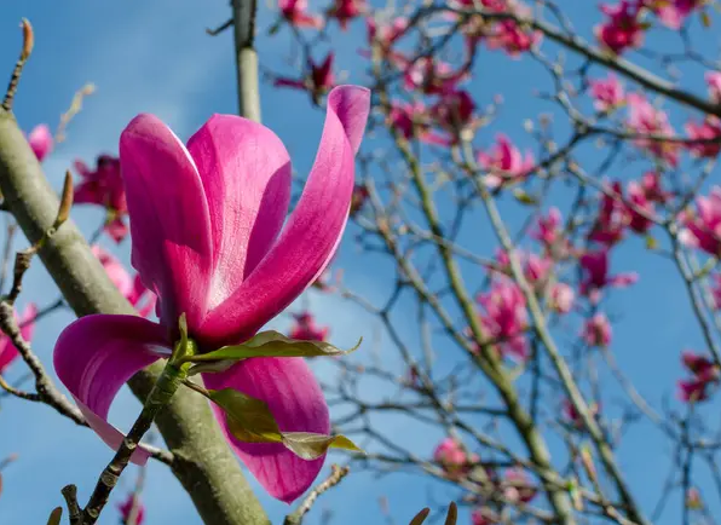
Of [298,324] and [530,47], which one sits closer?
[530,47]

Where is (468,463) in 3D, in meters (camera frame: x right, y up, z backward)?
(0.33, -0.61, -2.35)

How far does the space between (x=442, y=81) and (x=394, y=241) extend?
0.75m

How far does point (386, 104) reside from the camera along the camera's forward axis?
345 centimetres

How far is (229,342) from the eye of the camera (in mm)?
484

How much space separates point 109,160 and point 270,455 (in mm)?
1226

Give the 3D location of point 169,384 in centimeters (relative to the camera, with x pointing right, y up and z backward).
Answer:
(-11, -7, -44)

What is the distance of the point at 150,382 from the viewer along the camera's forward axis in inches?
27.2

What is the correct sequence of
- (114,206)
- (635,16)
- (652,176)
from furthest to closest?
(652,176)
(635,16)
(114,206)

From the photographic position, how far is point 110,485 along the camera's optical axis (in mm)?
428

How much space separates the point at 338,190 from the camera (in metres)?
0.47

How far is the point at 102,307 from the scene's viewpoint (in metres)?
0.72

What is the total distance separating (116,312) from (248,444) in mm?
228

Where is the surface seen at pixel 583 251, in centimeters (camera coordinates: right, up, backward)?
(103, 5, -357)

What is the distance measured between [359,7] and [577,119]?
1770mm

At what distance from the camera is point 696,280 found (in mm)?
2150

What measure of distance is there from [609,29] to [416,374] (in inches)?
62.5

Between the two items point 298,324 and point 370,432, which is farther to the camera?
point 298,324

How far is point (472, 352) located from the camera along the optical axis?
2871 mm

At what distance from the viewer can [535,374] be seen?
2.68 meters

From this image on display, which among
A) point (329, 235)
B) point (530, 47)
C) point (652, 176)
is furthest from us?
point (652, 176)

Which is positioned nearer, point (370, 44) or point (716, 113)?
point (716, 113)

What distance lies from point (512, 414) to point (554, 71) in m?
1.47
